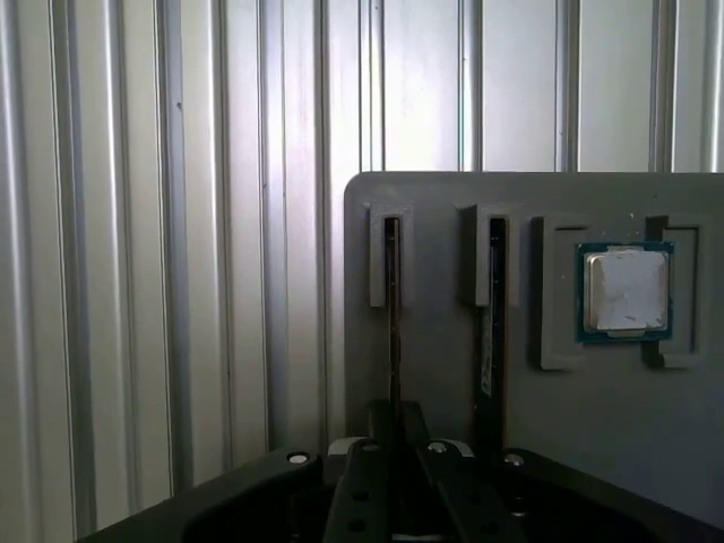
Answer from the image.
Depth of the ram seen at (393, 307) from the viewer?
16.5 centimeters.

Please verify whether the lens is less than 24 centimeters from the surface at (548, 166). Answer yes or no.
Yes.

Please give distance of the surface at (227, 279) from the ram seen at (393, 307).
6.7 centimeters.

